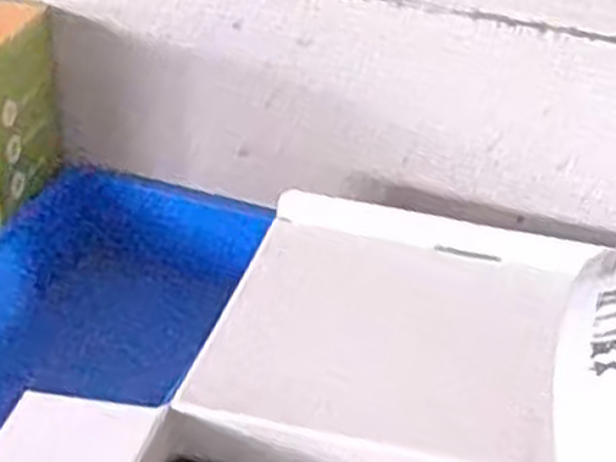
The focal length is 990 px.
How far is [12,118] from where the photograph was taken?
70.3 cm

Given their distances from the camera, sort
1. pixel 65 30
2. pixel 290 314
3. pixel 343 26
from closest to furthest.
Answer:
1. pixel 290 314
2. pixel 343 26
3. pixel 65 30

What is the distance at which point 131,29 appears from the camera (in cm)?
72.6

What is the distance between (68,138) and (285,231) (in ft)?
0.69

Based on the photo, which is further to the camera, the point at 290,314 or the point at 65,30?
the point at 65,30

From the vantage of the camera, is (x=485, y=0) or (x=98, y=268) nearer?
(x=485, y=0)

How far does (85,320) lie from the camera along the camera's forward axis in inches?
29.56

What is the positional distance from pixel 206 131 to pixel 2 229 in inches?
6.44

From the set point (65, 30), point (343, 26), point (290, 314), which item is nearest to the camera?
point (290, 314)

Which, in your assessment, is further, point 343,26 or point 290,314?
point 343,26

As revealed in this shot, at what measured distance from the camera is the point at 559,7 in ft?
1.99

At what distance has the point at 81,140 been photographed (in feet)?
2.52

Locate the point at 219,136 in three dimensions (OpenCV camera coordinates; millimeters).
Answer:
(-66, -71, 742)

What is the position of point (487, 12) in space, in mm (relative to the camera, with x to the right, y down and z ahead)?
(113, -138, 625)

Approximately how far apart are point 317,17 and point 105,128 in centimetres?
20.0

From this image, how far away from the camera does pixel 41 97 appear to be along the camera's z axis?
740 millimetres

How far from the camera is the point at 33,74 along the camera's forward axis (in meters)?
0.72

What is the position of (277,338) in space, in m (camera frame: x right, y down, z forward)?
(-0.018, 0.063, 0.572)

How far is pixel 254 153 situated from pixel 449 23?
0.18 meters

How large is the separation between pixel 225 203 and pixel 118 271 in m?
0.11

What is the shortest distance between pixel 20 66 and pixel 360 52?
0.24 meters

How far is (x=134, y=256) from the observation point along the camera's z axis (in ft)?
2.54

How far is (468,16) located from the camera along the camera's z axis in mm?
630
